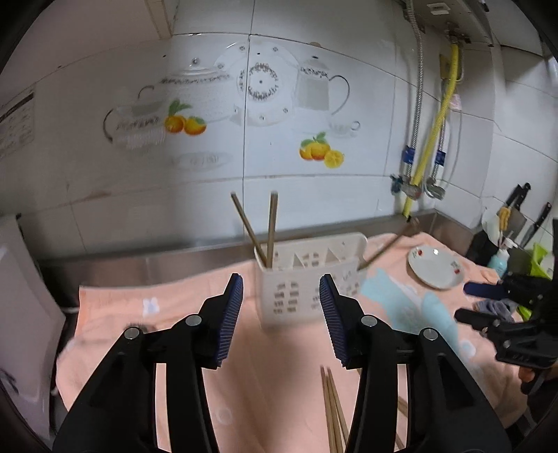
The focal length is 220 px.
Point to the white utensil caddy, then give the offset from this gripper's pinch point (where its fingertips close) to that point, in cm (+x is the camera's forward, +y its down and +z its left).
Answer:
[307, 278], offset (16.1, 4.0, -3.6)

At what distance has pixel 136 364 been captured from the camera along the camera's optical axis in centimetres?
4.7

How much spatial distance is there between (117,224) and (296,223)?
0.345 meters

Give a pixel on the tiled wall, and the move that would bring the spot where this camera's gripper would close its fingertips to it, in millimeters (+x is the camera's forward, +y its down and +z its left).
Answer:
(314, 104), offset (199, -245, -57)

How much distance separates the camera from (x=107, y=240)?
0.973ft

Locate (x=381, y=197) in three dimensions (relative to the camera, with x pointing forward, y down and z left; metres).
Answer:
(0.493, -0.069, -0.251)

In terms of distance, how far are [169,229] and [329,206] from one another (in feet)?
1.044

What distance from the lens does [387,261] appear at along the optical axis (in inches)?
20.54

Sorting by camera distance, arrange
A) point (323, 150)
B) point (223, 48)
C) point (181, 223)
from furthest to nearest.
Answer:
point (323, 150), point (181, 223), point (223, 48)

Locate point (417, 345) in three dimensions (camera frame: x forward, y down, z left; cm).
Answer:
(6.1, 4.6, -5.2)

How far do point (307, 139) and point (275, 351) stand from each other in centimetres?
36.2

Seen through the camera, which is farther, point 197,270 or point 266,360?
point 197,270

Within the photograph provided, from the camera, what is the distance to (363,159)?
1.377ft

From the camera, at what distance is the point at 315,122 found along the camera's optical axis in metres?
0.346

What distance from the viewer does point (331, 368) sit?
273 millimetres

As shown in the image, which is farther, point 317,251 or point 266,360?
point 317,251

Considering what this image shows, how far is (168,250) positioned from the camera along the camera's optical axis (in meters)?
0.335

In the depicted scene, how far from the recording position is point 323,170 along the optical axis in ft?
1.308

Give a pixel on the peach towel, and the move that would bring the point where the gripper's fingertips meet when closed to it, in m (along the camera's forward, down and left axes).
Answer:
(167, 313), offset (0.190, 0.123, 0.202)

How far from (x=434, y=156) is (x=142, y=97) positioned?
673 mm
